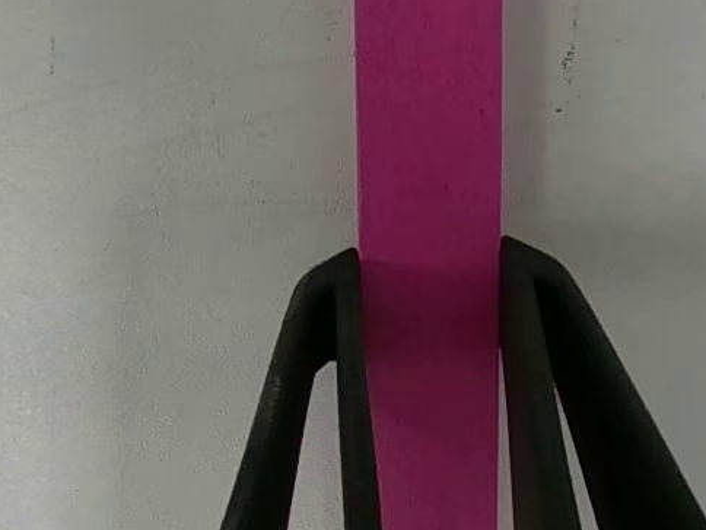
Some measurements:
Prompt: Straight-line distance, pixel (x=32, y=340) to the point at (x=428, y=76)? Answer in cm. Tell me briefly.
Response: About 7.0 centimeters, straight-line.

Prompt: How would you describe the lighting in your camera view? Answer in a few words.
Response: Dim and somewhat uneven

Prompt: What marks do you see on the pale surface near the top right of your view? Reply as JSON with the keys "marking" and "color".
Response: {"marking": "small specks or scuffs", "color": "dark"}

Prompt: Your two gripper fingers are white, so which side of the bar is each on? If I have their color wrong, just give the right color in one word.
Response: Black

